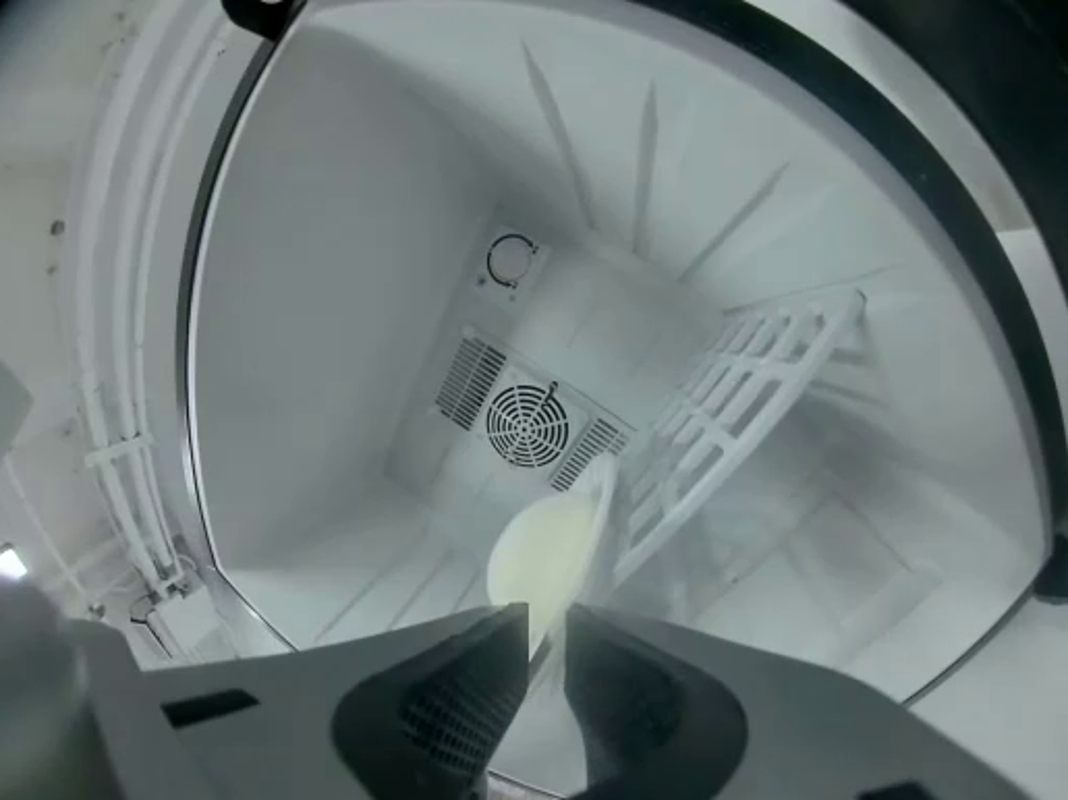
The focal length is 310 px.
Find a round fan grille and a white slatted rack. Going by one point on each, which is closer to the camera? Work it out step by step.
Round fan grille: pixel (527, 423), depth ≈ 28.4 cm
White slatted rack: pixel (749, 380), depth ≈ 12.5 cm
Depths: 12.5 < 28.4
Closer: white slatted rack
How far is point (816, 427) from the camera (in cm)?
22.4
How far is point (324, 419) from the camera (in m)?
0.22
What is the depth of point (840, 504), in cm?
19.4
